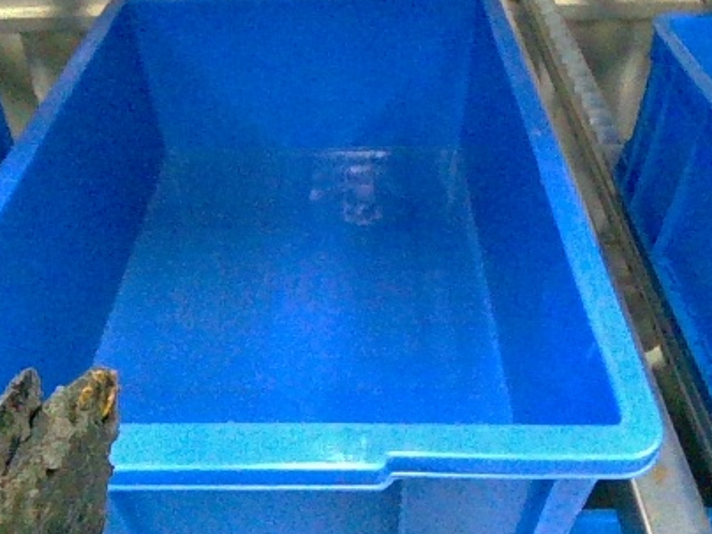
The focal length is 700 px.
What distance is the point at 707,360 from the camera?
0.493 meters

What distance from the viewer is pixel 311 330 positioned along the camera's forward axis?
56.9cm

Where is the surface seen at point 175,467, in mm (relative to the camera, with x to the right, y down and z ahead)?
(-73, 81, 285)

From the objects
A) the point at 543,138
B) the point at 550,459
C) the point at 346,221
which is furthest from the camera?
the point at 346,221

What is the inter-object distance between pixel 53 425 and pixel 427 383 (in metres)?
0.456

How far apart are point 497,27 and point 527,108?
0.446 ft

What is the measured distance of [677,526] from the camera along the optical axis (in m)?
0.394

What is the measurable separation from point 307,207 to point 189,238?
11.8 centimetres

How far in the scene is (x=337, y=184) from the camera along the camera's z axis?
2.362 ft

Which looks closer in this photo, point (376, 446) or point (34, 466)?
point (34, 466)

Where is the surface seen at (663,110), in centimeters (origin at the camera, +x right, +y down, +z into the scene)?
(25.3, -12.9, 57.0)

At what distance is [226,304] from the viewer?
0.592 m

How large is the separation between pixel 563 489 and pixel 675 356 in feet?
0.738

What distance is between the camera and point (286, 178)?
0.727 meters

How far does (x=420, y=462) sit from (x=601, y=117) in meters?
0.527

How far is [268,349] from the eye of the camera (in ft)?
1.818

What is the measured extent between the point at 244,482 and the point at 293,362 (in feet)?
0.838

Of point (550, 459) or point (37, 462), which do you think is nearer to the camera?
point (37, 462)

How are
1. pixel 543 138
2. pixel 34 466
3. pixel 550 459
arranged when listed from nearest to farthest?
pixel 34 466 → pixel 550 459 → pixel 543 138

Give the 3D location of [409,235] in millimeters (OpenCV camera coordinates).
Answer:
(50, -30, 656)

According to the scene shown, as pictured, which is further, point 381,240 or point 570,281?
point 381,240

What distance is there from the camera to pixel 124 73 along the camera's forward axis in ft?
2.131

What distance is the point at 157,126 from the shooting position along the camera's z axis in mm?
738
